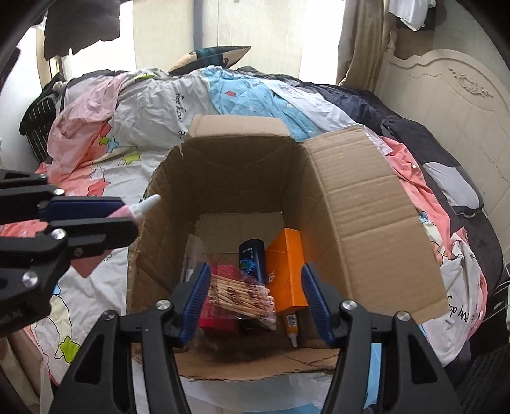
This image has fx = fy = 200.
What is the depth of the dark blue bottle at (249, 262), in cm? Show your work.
Physical size: about 3.7 cm
Endpoints: (238, 263), (265, 261)
Size in pixels = sqrt((265 - 238)^2 + (263 - 261)^2) = 27 px
Depth = focal length * physical size / size in pixels = 200 * 3.7 / 27 = 27.4 cm
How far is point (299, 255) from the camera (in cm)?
22.3
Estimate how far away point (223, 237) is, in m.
0.32
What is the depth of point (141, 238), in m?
0.15
